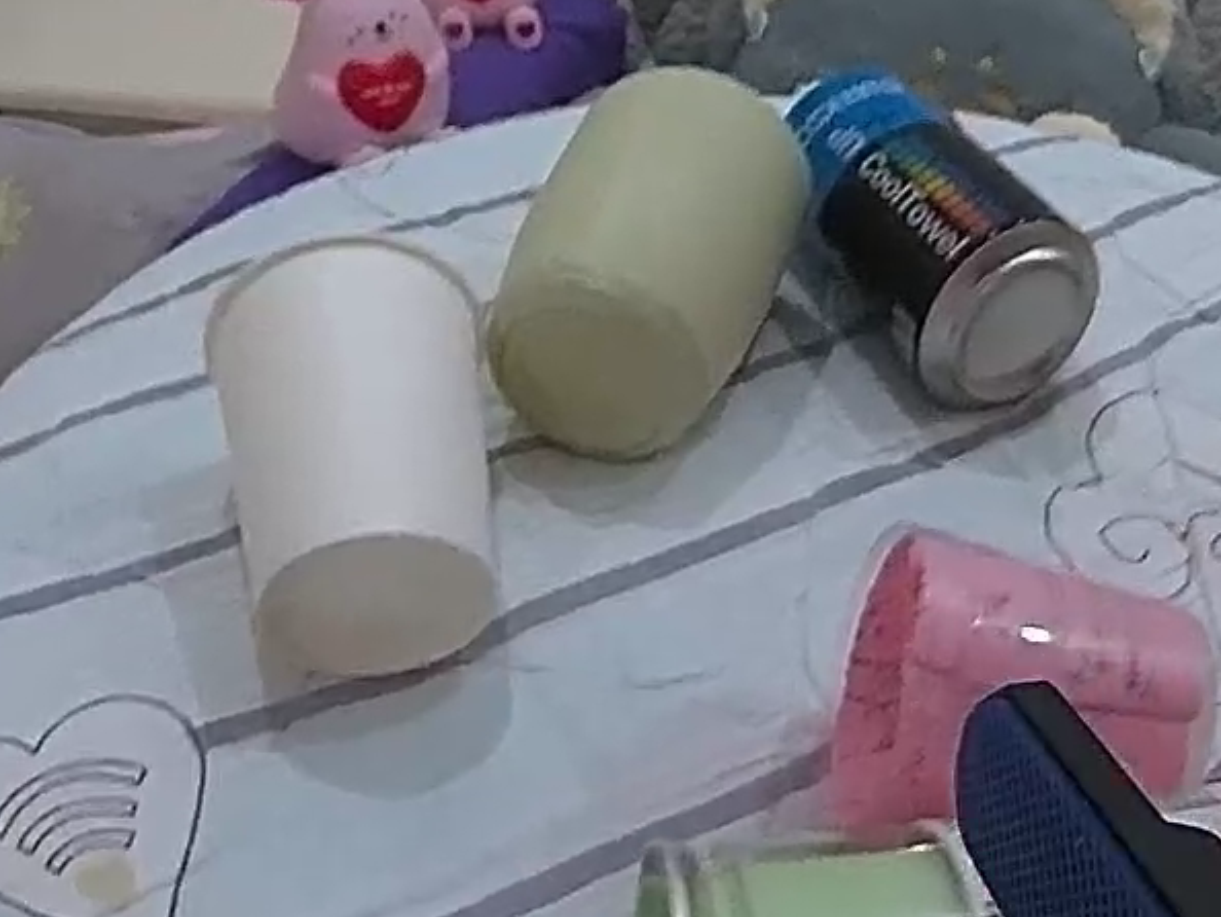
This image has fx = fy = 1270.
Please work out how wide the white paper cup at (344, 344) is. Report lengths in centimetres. 5.6 centimetres
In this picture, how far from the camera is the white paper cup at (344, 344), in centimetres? About 29.0 centimetres from the camera.
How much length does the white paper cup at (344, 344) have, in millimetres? Roughly 103 millimetres.
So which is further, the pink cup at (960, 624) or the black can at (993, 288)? The black can is deeper.
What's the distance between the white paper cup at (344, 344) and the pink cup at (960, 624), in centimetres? Looks like 15.0 centimetres.
